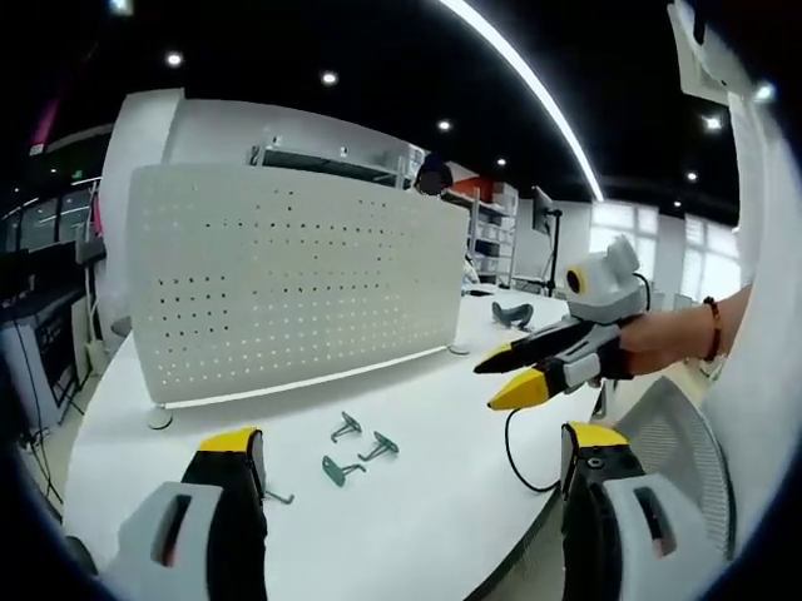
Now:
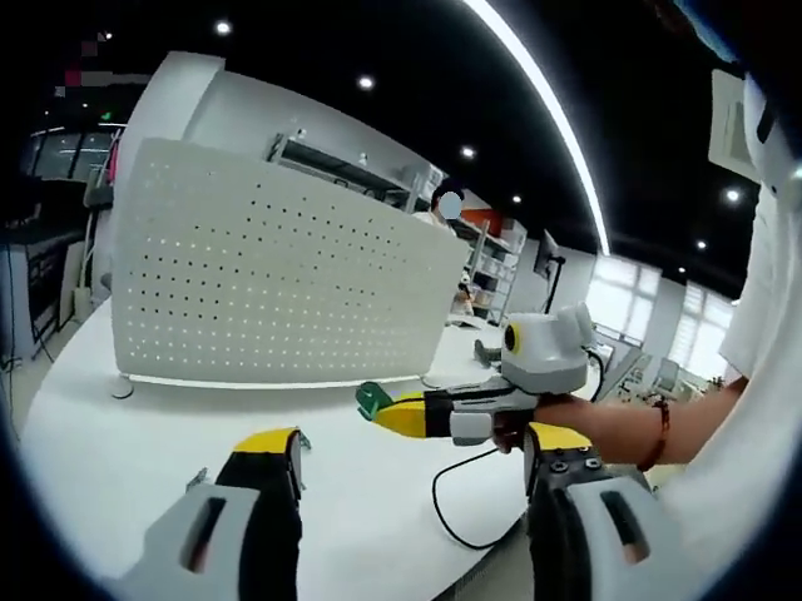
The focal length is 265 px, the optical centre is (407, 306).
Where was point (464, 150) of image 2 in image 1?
[441, 125]
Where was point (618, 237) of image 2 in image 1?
[609, 182]
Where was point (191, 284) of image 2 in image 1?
[211, 300]
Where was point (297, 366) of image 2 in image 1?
[330, 357]
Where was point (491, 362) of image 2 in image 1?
[512, 322]
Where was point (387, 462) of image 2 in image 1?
[437, 430]
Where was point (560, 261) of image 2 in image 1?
[557, 214]
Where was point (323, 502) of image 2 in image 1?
[386, 481]
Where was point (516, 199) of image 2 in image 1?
[501, 162]
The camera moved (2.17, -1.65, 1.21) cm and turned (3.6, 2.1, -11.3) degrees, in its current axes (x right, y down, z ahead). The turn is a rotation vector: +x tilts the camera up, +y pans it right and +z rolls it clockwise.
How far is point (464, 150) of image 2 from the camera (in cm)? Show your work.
In image 1: (441, 125)
Lens distortion: too large to triangulate
Depth by eye ~ 327.9 cm
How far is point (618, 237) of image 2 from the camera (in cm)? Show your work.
In image 1: (609, 182)
Lens distortion: too large to triangulate
Depth by eye ~ 380.8 cm
